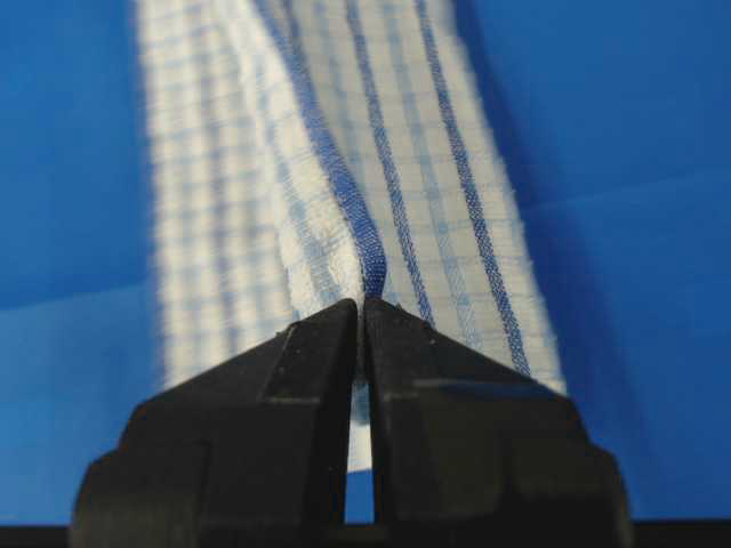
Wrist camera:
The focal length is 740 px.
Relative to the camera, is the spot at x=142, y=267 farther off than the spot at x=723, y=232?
yes
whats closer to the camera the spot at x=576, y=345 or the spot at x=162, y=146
the spot at x=576, y=345
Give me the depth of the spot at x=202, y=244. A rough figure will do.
28 cm
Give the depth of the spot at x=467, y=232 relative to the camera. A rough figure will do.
26 cm
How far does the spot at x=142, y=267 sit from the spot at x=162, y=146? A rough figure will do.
5 cm
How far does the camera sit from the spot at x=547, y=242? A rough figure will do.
26 cm
